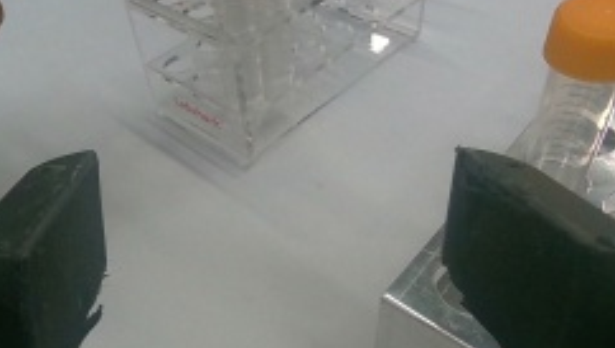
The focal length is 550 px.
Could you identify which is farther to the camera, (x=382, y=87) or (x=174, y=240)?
(x=382, y=87)

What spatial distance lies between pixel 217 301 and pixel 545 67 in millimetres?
234

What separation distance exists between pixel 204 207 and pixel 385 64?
5.88 inches

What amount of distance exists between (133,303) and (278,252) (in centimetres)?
6.6

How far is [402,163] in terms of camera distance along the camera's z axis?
282 mm

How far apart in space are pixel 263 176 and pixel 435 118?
9.9cm

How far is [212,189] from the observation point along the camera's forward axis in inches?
10.74

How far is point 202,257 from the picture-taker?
0.795ft

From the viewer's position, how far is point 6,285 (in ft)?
0.212

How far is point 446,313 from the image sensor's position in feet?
0.456

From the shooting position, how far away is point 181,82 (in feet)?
0.926

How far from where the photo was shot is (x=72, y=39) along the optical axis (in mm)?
386

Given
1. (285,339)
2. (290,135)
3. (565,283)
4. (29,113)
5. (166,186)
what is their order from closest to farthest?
(565,283), (285,339), (166,186), (290,135), (29,113)

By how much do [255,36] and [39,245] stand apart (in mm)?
190

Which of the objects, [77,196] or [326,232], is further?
[326,232]

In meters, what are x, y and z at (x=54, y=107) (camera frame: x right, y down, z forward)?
(-0.157, -0.041, 0.326)

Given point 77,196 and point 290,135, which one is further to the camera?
point 290,135

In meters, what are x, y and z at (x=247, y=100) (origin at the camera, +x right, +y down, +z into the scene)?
(-0.029, -0.034, 0.259)

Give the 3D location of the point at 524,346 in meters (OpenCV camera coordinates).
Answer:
(0.032, 0.026, 0.086)

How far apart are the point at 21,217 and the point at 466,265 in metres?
0.074

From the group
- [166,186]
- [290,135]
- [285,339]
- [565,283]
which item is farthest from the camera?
[290,135]

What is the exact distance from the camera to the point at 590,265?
0.075m

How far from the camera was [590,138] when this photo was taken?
0.482 feet
